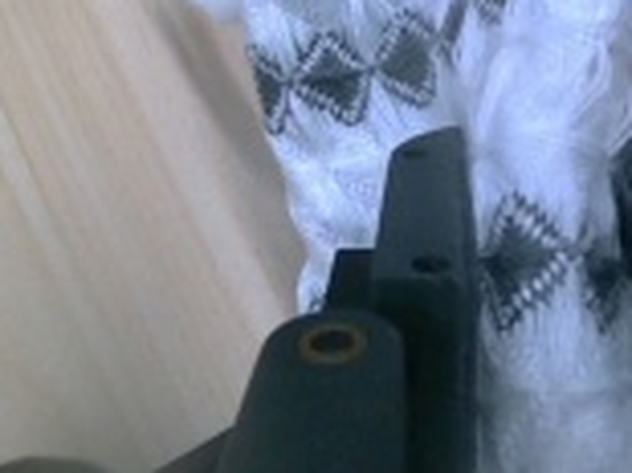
[request] Work out how far the spot at pixel (621, 324) is from the camera's viewpoint.
[reply] Roughly 82 mm from the viewpoint.
[request] how about the spot at pixel (55, 381), is it farther than 250 mm from the camera
True or false?
[reply] false
[request] Tell me which of the spot at pixel (311, 409) and the spot at pixel (422, 177) is more distant from the lens.
[reply] Looks like the spot at pixel (422, 177).
[request] From the camera, how far is the spot at pixel (161, 67)?
[reply] Its depth is about 170 mm.
